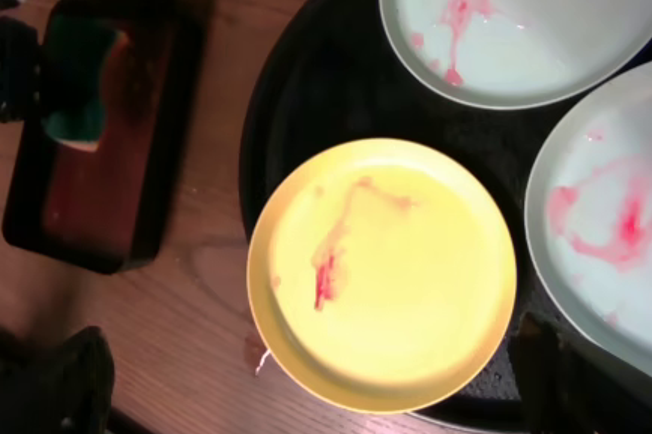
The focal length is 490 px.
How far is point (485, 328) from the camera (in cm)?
31.5
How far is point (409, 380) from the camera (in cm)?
32.9
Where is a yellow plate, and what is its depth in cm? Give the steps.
Pixel: (382, 272)
Endpoints: (381, 140), (381, 412)
Size in the image = 412 - 140 = 272 px
Real size ≈ 18.8 cm
Depth = focal length · real size / size in the image = 490 · 18.8 / 272 = 33.9 cm
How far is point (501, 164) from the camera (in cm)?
33.8
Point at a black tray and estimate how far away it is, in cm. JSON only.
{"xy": [338, 95], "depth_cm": 39.8}
